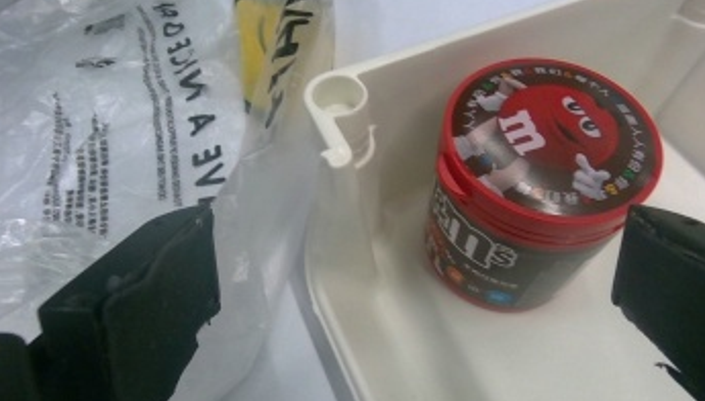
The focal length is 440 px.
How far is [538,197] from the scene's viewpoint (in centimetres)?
11.6

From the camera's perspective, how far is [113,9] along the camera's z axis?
268mm

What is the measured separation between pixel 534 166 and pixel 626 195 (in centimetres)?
2.5

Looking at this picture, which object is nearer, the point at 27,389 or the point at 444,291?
the point at 27,389

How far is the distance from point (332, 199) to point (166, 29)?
20.2 centimetres

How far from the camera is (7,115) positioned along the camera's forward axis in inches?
9.29

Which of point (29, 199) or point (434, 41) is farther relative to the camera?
point (29, 199)

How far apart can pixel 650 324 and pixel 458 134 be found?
0.070 meters

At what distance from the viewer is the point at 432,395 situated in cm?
15.9

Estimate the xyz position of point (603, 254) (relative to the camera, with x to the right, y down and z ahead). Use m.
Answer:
(0.108, 0.023, 0.184)

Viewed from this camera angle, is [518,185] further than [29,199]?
No

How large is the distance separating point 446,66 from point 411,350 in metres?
0.105

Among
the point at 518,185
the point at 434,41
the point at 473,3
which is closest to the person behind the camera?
the point at 518,185

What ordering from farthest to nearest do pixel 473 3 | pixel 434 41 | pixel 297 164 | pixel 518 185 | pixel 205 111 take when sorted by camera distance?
pixel 473 3, pixel 205 111, pixel 297 164, pixel 434 41, pixel 518 185

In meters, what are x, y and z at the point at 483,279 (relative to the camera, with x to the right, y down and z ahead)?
(0.046, 0.028, 0.153)

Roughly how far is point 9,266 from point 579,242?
0.631 ft

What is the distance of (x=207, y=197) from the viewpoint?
0.685 ft

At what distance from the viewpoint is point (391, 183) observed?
185 millimetres

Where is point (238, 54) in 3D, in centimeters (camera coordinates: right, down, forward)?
(-6.3, -8.2, 25.1)

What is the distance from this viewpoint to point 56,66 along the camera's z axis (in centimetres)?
25.6

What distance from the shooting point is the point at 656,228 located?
3.02 inches

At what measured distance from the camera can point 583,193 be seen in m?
0.115
